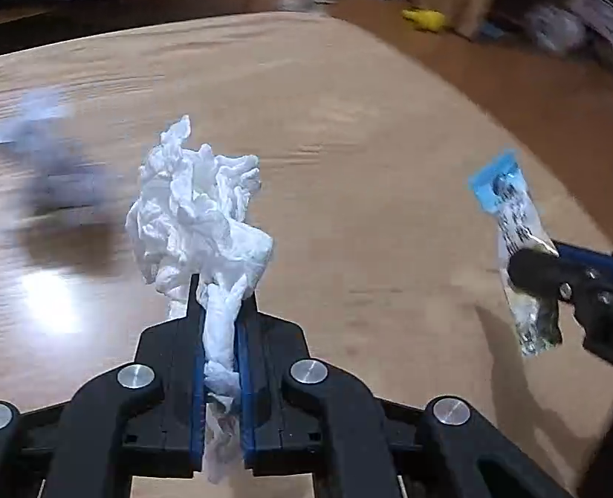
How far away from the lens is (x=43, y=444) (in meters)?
0.062

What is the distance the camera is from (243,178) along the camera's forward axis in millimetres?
134

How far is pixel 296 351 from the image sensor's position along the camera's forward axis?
94 mm

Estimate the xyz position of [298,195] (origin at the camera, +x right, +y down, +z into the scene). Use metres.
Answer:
(-0.005, -0.036, 0.309)

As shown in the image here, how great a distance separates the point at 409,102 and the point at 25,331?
0.378 meters

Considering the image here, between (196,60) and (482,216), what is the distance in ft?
0.935

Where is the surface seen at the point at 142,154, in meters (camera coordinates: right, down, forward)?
(-0.113, -0.065, 0.297)

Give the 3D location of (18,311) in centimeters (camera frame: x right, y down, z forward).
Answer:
(-14.8, 3.9, 20.5)

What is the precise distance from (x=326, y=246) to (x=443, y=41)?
1.686 m

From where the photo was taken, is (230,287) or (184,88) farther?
(184,88)

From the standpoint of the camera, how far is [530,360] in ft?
0.887

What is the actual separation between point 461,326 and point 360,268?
2.97 inches

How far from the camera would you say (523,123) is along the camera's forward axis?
4.595 ft

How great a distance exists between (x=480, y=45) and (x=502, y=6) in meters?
0.522

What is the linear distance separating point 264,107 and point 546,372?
0.296m

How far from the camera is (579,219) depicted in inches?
14.92

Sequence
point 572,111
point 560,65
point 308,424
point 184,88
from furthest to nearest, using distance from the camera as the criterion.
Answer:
point 560,65
point 572,111
point 184,88
point 308,424

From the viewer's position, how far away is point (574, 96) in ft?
5.657

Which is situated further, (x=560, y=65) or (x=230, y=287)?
(x=560, y=65)

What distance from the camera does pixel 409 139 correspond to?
0.381 meters

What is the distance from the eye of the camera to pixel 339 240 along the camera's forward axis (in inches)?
11.52

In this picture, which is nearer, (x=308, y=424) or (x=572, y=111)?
(x=308, y=424)

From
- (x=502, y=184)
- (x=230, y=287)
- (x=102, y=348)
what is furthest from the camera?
(x=102, y=348)
